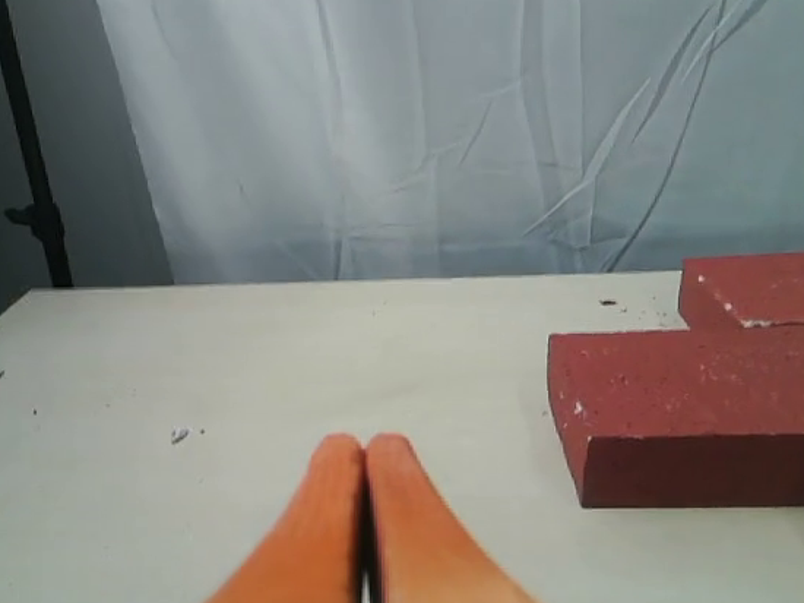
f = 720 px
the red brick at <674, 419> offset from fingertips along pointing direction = 24.9cm
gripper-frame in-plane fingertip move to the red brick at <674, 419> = right by 17.3cm, down by 12.9cm
